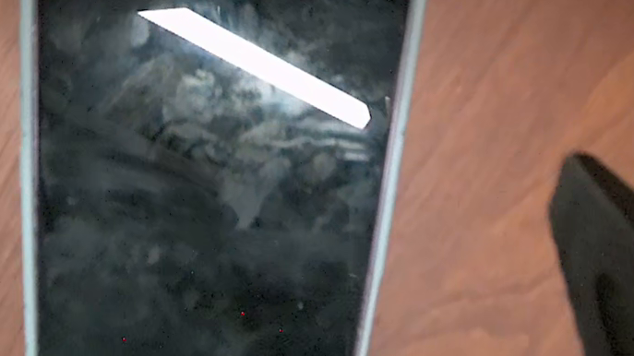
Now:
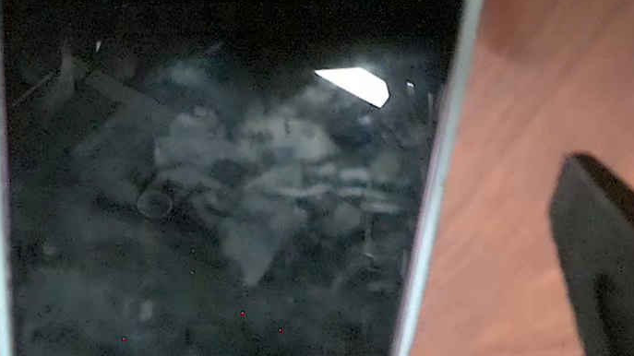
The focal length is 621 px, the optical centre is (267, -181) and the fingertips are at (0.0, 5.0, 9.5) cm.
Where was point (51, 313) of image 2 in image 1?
[71, 260]
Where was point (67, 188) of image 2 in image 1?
[88, 144]
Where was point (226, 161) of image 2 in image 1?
[222, 117]
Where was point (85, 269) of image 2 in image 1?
[102, 218]
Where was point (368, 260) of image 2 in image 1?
[343, 204]
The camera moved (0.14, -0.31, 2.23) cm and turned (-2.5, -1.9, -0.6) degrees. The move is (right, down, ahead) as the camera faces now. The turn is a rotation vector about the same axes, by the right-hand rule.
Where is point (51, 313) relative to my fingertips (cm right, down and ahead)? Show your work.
In image 1: (71, 260)
Lens distortion: small
With the camera's turn undone = (71, 260) rotated by (2.5, 1.9, 0.6) degrees = (94, 215)
Parallax in y = 215 - 313 = -98 px
Pixels from centre = 215 - (-181) = 396 px
Depth = (focal length * move down - pixels from centre * move ahead) / parallax = (621 * (-0.31) - 396 * 2.23) / (-98) = (-192.51 - 883.08) / (-98) = -1075.59 / (-98) = 11.0 cm
Right of the camera ~ -3.8 cm
Down from the camera ~ 8.2 cm
Offset = (right, down, depth) - fingertips = (-3.8, 8.2, 11.0) - (0.0, 5.0, 9.5) = (-3.8, 3.2, 1.5) cm
Would the fingertips close on that exact spot? no
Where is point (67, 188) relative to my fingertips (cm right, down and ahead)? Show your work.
In image 1: (88, 144)
Lens distortion: small
With the camera's turn undone = (88, 144) rotated by (2.5, 1.9, 0.6) degrees = (111, 106)
Parallax in y = 106 - 188 = -82 px
Pixels from centre = 106 - (-181) = 287 px
Depth = (focal length * move down - pixels from centre * move ahead) / parallax = (621 * (-0.31) - 287 * 2.23) / (-82) = (-192.51 - 640.01) / (-82) = -832.52 / (-82) = 10.2 cm
Right of the camera ~ -3.3 cm
Down from the camera ~ 5.7 cm
Offset = (right, down, depth) - fingertips = (-3.3, 5.7, 10.2) - (0.0, 5.0, 9.5) = (-3.3, 0.7, 0.7) cm
Would the fingertips close on that exact spot? maybe
